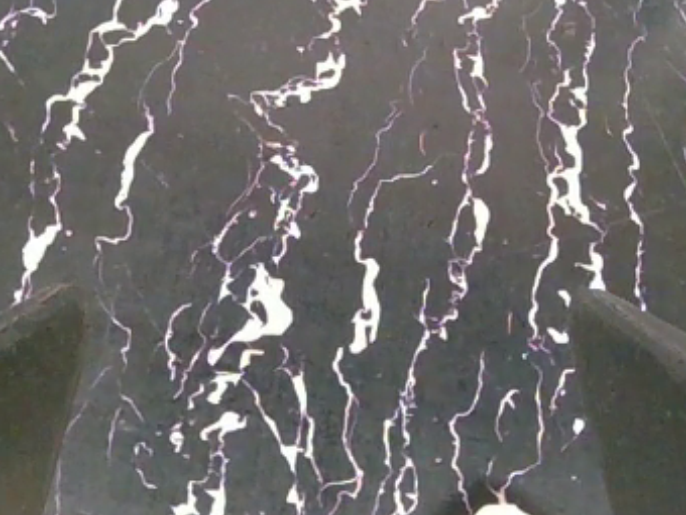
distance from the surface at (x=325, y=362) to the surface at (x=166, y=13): 232 millimetres
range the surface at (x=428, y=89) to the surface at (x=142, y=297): 208 millimetres
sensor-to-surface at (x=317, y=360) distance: 417 millimetres
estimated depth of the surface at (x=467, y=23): 493 millimetres
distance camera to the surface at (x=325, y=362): 417 millimetres
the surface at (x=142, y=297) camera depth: 416 millimetres
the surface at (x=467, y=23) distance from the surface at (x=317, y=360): 234 millimetres
